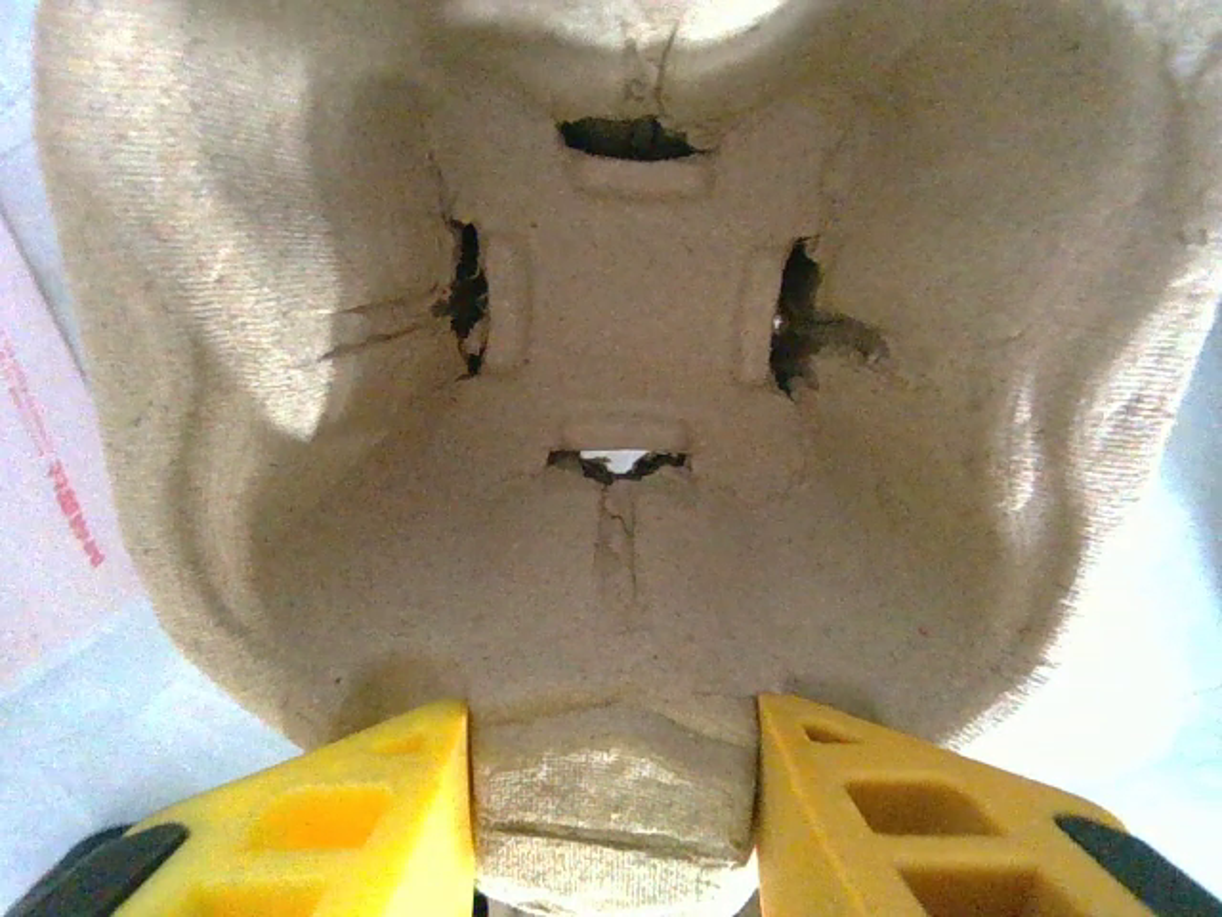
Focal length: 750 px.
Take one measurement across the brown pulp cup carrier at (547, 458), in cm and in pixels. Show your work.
Physical size ≈ 9.9 cm
Edges: (109, 458), (1156, 458)
Apparent size = 1156 − 109 = 1047 px
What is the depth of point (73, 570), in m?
0.165
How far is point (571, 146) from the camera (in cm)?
10.2
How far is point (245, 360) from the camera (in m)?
0.074
